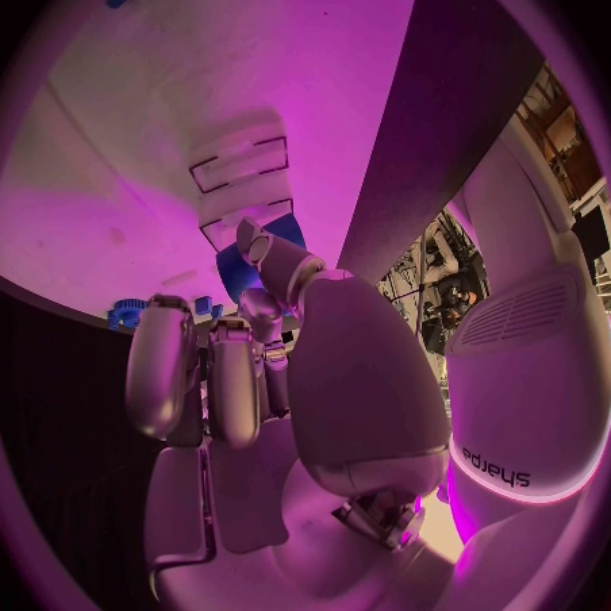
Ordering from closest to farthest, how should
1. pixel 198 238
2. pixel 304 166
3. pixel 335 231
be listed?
1. pixel 304 166
2. pixel 198 238
3. pixel 335 231

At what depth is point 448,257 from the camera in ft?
5.95

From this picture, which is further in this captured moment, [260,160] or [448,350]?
[448,350]

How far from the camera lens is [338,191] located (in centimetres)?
14.4

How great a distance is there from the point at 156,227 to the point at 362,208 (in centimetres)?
19.2

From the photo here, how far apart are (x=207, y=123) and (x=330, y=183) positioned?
97 millimetres

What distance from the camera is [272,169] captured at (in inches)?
3.77

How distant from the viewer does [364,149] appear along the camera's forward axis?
0.11 metres

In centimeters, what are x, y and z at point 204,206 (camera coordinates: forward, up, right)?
(10.2, 5.3, -6.6)

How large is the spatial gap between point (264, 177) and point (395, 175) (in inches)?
4.68

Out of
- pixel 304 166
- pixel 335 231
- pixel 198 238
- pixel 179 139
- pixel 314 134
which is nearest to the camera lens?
pixel 179 139

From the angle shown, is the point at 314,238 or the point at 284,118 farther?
the point at 314,238

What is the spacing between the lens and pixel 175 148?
0.237 ft

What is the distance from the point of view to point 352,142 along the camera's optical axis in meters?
0.10

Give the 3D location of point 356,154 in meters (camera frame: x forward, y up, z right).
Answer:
(0.114, 0.089, 0.038)

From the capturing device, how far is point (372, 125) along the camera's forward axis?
94mm

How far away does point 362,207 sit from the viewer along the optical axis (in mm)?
172

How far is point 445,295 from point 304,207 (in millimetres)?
2692

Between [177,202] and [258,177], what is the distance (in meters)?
0.06

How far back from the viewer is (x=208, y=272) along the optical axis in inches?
7.61

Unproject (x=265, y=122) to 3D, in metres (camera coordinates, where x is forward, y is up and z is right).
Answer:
(0.080, 0.082, -0.021)

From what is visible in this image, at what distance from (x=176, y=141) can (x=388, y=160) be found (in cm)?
15.1
